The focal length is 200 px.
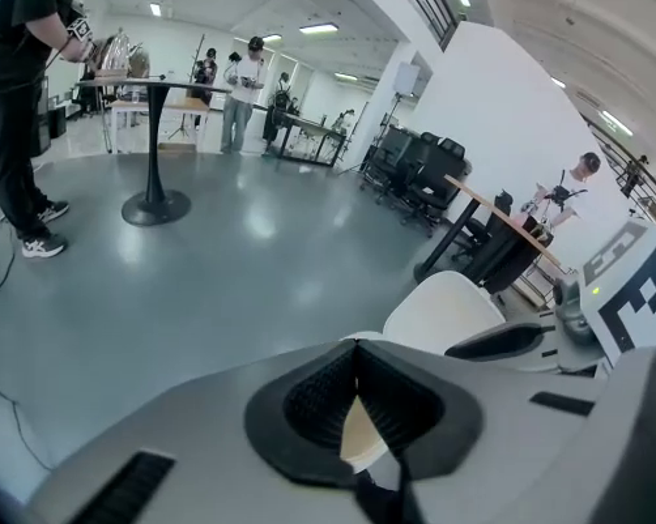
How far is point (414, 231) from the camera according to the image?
2125mm

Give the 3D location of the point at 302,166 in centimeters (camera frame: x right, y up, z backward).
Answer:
(-35.3, 123.9, -240.6)

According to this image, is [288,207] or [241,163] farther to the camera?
[241,163]

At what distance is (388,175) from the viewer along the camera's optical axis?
227.6cm

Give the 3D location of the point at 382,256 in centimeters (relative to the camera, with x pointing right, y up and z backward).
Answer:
(42.0, 3.8, -148.9)

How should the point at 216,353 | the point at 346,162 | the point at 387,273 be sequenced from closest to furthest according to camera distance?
the point at 216,353 → the point at 387,273 → the point at 346,162

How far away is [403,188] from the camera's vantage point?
96.89 inches

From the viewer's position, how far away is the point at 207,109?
5.105 feet

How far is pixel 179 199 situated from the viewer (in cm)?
112.3

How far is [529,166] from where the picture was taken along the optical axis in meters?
1.733

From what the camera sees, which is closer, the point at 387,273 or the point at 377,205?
the point at 387,273

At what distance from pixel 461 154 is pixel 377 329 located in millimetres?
2353

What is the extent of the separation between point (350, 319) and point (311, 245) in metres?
0.556

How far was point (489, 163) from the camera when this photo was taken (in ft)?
6.979

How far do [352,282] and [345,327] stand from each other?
1.016 feet

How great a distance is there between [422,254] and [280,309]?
4.856 feet

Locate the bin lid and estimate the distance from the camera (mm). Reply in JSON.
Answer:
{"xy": [450, 311], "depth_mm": 303}

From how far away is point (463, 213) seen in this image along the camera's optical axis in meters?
1.249
